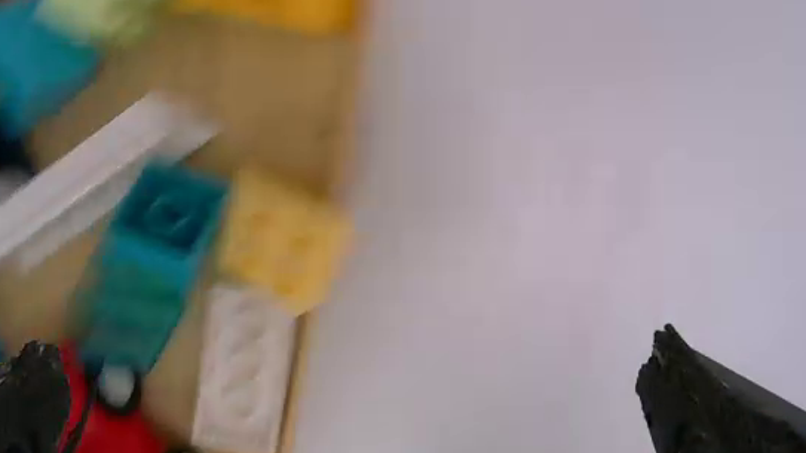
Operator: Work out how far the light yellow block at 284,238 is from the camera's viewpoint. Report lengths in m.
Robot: 0.193 m or so.
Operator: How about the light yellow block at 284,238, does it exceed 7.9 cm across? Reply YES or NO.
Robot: NO
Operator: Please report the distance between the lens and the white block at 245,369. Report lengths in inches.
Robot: Estimated at 8.6 in.
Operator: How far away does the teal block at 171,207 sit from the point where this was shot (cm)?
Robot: I'd estimate 20.4 cm.
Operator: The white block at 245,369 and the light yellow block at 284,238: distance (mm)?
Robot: It comes to 60 mm.
